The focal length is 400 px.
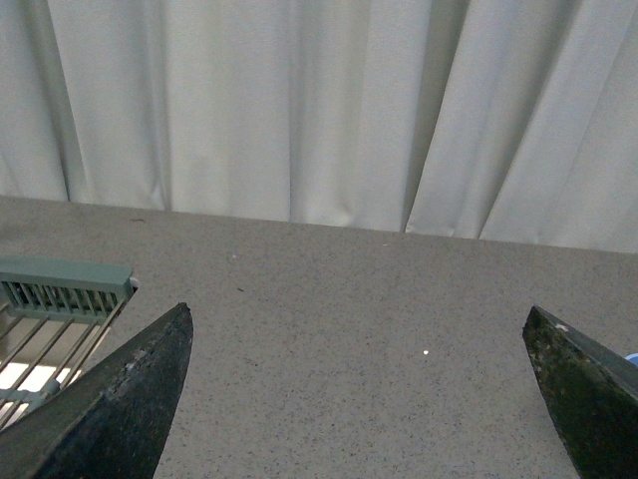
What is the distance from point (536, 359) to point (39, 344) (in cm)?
56.4

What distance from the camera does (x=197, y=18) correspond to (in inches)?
20.61

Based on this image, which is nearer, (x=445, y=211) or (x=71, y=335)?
(x=71, y=335)

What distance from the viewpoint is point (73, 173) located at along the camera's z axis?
0.691m

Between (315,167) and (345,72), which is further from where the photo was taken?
(315,167)

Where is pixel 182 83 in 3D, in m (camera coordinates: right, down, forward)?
(-0.196, -0.235, 0.573)

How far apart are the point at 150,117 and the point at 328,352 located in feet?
1.503

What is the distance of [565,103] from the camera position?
0.522 m

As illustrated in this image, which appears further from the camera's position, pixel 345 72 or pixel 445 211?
pixel 445 211

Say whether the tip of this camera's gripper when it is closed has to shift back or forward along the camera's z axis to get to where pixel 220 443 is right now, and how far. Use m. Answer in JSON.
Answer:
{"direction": "forward", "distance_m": 0.254}

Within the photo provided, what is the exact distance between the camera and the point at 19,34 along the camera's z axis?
0.556 m

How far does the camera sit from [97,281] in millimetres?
525

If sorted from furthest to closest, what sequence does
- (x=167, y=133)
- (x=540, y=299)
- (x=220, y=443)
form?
(x=167, y=133)
(x=540, y=299)
(x=220, y=443)

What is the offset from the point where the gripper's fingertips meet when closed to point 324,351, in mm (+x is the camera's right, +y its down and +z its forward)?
(-2, 99, 350)

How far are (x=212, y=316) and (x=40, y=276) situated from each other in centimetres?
24.3

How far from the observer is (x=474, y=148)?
0.573 metres

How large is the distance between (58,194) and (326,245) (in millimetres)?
490

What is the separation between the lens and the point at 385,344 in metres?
0.466

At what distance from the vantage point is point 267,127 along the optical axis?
595 millimetres

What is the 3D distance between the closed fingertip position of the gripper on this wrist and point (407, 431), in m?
0.326

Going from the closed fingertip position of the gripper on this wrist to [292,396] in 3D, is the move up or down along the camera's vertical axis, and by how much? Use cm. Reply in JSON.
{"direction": "down", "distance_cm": 13.0}

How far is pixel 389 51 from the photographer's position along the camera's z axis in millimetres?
514

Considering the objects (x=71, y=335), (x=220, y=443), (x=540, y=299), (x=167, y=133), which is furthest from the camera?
(x=167, y=133)

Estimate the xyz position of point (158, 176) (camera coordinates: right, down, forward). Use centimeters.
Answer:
(-27.7, -12.0, 68.3)

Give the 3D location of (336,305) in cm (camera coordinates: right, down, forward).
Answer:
(2.3, 7.7, 51.4)

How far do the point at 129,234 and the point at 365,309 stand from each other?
0.390 m
